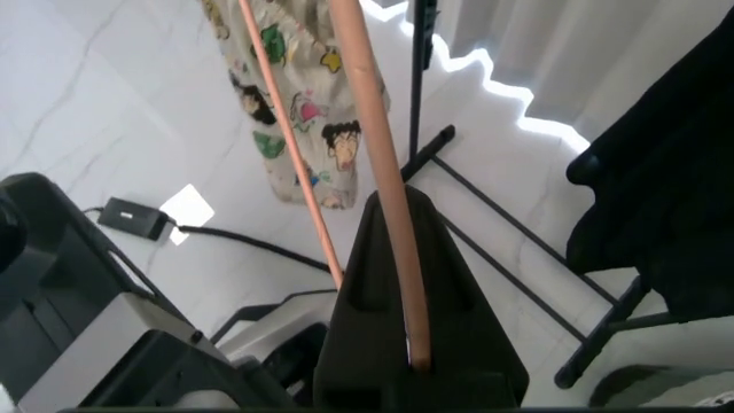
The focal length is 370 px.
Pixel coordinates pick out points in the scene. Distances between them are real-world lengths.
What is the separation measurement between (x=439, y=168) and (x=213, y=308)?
831mm

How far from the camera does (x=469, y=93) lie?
4.318 ft

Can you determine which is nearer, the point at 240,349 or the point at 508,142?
the point at 240,349

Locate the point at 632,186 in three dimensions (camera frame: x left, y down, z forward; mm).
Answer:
(-419, -30, 571)

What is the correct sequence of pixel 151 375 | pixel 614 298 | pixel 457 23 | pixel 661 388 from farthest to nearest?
pixel 457 23 > pixel 614 298 > pixel 661 388 > pixel 151 375

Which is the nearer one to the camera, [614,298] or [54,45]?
[614,298]

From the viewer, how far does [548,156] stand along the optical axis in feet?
3.94

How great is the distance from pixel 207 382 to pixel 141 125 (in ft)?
4.18

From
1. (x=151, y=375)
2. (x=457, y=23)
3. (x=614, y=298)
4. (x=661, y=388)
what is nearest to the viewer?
(x=151, y=375)

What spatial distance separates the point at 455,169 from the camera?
122.5 cm

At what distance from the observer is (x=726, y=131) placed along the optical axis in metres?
0.44

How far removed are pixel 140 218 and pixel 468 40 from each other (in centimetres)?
130.7

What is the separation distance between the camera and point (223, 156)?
4.201ft

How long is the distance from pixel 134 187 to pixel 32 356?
1.03 metres

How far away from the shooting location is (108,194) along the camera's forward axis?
1.26 meters

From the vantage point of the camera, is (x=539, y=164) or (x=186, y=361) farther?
(x=539, y=164)

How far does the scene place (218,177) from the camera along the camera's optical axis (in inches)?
49.31

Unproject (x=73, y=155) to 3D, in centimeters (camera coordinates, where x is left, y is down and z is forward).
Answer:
(104.9, -18.1, 132.0)

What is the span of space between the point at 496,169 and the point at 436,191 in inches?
8.29

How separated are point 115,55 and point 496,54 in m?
1.48

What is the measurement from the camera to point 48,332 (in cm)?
35.8

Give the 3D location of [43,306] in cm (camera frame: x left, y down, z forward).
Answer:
(32.4, 10.2, 36.7)

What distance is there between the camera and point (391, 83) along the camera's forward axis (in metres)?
1.36
